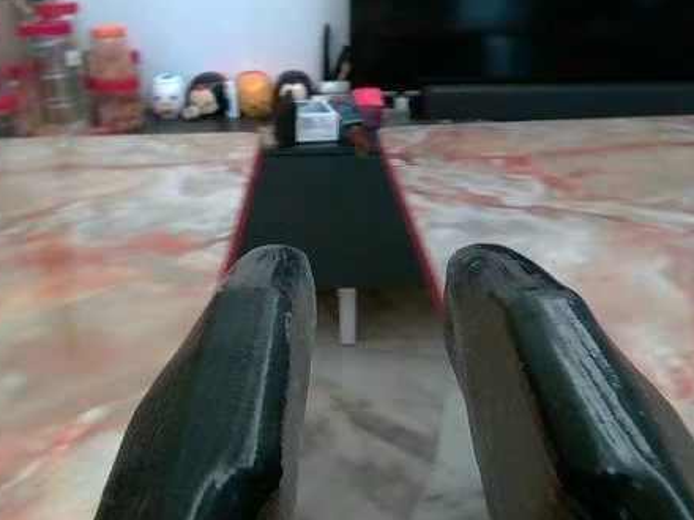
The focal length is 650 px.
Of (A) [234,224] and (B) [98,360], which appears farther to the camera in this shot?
(A) [234,224]

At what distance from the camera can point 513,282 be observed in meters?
0.083

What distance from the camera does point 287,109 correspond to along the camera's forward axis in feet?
4.290

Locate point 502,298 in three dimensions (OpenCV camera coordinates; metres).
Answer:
(0.019, 0.005, 0.079)

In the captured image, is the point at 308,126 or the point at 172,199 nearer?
the point at 172,199

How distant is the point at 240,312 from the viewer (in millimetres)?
73

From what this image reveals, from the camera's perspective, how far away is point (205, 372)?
6.6 cm

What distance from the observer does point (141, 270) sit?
469 mm

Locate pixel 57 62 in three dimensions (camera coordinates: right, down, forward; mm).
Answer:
(-601, -411, 1277)

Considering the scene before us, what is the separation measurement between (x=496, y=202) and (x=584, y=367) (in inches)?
20.88

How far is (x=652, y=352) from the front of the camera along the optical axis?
0.360 m

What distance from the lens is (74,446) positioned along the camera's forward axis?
303mm

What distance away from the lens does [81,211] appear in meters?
0.582

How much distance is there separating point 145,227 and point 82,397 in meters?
0.234

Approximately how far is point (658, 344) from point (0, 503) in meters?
0.344

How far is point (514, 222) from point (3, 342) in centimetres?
38.9

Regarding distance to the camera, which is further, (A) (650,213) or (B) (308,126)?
(B) (308,126)

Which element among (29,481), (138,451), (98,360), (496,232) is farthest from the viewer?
(496,232)

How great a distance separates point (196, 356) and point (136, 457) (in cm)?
1.2

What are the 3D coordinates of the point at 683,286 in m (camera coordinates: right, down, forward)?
(0.225, 0.017, 0.428)

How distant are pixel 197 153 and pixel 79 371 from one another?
450mm

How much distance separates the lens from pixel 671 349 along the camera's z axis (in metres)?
0.363

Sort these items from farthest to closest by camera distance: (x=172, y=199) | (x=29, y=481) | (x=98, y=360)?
(x=172, y=199)
(x=98, y=360)
(x=29, y=481)
